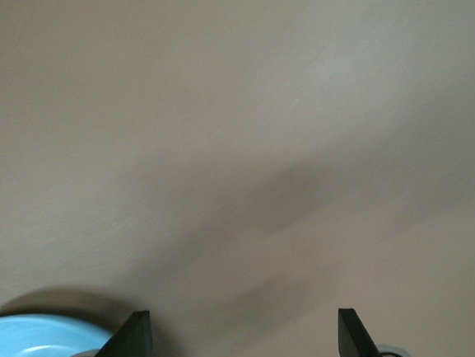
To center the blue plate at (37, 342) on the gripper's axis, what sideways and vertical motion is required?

Shift 168 millimetres left and 63 millimetres down.

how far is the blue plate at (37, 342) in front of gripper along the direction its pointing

Something like 80 millimetres.

